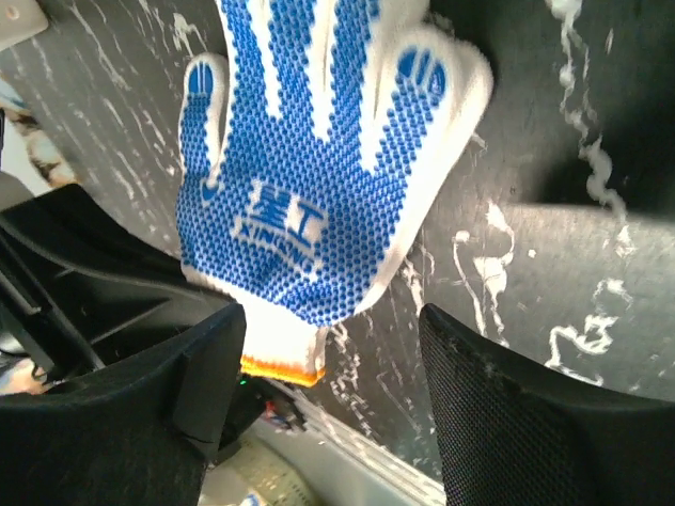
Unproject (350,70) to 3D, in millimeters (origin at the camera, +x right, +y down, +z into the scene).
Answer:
(4, -61, 141)

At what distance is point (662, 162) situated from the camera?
4.28 inches

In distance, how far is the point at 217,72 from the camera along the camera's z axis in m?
0.204

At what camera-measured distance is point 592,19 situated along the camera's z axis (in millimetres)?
102

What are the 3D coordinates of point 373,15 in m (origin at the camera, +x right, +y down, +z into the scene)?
(0.011, -0.071, 0.124)

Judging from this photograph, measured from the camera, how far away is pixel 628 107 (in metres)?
0.107

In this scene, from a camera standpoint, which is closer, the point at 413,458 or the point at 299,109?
the point at 299,109

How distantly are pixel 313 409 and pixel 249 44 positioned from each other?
42.8 centimetres

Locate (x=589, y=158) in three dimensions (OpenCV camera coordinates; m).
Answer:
(0.073, -0.028, 0.121)

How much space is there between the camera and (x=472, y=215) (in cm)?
16.3

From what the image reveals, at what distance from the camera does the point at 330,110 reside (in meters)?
0.163

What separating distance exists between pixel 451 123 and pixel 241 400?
1.775ft

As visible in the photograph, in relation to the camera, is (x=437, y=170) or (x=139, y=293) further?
(x=139, y=293)

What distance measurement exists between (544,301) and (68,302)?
225 mm

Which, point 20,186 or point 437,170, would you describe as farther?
point 20,186

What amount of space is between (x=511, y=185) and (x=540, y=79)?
37 millimetres

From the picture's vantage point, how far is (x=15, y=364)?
25.2 centimetres

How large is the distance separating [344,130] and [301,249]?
5.8 centimetres

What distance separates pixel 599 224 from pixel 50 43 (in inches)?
17.87

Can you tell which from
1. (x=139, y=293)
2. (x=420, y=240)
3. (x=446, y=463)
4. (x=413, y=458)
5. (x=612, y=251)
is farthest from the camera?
(x=413, y=458)

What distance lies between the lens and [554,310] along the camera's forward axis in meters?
0.162

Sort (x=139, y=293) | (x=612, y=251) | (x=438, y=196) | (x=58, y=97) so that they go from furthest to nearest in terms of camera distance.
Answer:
1. (x=58, y=97)
2. (x=139, y=293)
3. (x=438, y=196)
4. (x=612, y=251)

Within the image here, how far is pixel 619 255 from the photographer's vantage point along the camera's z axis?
131 millimetres
